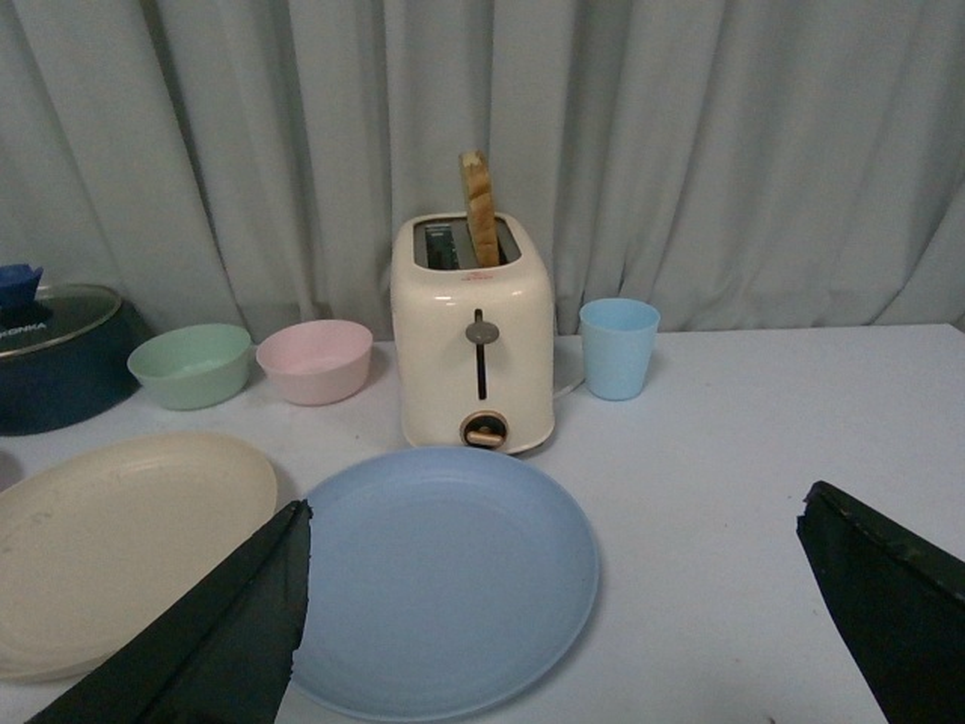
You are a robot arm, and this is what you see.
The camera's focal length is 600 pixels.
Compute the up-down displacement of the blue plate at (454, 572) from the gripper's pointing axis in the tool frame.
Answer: That's 10.1 in down, gripper frame.
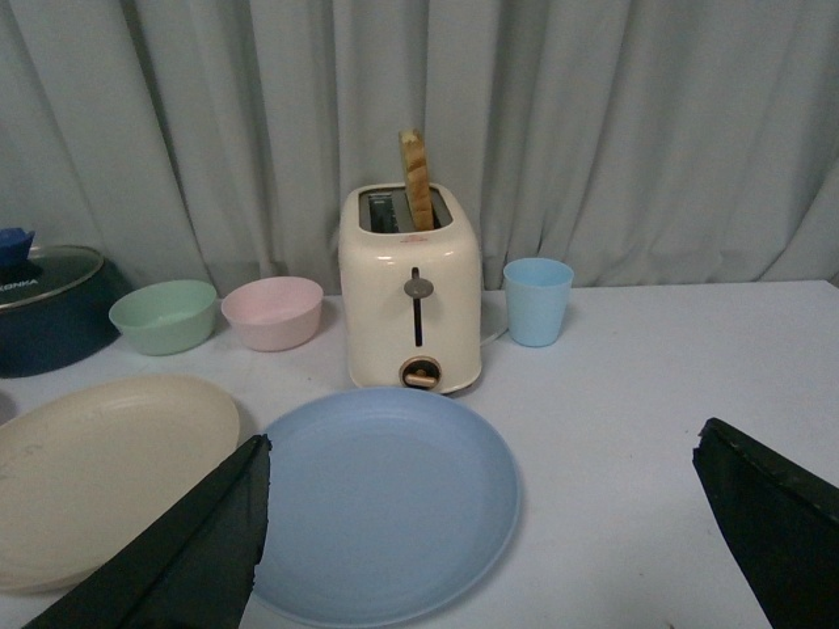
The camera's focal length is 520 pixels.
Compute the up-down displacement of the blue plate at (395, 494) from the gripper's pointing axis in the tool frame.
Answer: That's 10.0 in down, gripper frame.
